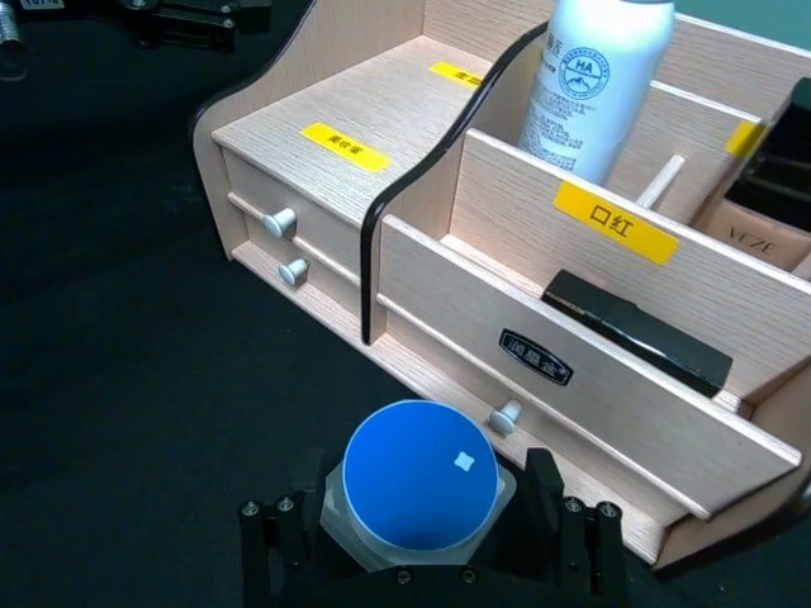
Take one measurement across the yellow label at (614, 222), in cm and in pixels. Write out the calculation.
True size ≈ 4.9 cm
Endpoints: (558, 192), (671, 253)
Apparent size = √((671 - 558)² + (253 - 192)²) = 128 px
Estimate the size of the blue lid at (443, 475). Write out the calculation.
True size ≈ 5.2 cm
Endpoints: (344, 475), (497, 475)
Apparent size = 497 - 344 = 153 px
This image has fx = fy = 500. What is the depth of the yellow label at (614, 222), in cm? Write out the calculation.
Distance = focal length × true size / apparent size = 500 × 4.9 / 128 = 19.1 cm
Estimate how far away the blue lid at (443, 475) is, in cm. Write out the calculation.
Distance = focal length × true size / apparent size = 500 × 5.2 / 153 = 17.0 cm
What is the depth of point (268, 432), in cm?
23.2
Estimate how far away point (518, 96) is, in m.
0.24
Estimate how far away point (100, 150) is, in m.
0.37
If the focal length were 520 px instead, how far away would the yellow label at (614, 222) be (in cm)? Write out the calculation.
Distance = focal length × true size / apparent size = 520 × 4.9 / 128 = 19.9 cm
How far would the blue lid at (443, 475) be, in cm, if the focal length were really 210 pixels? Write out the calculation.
Distance = focal length × true size / apparent size = 210 × 5.2 / 153 = 7.1 cm
